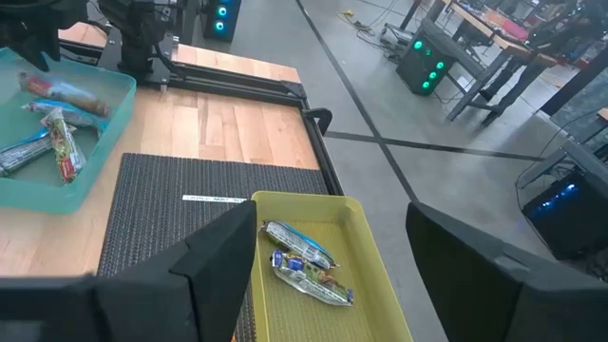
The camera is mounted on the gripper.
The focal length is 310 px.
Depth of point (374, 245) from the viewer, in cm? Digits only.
46.3
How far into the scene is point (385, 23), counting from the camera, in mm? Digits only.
4593
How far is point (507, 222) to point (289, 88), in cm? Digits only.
225.2
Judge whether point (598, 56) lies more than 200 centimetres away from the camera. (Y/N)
Y.
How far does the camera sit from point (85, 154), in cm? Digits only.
46.4
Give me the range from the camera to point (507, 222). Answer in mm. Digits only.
2276
